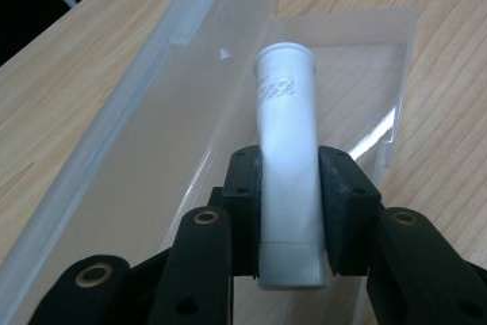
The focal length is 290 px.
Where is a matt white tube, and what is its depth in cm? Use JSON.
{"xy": [286, 156], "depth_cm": 9.5}
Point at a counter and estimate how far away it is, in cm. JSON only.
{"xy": [475, 102], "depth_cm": 12.4}
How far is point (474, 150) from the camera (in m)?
0.11
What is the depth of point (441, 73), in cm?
13.5
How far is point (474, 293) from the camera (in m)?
0.05
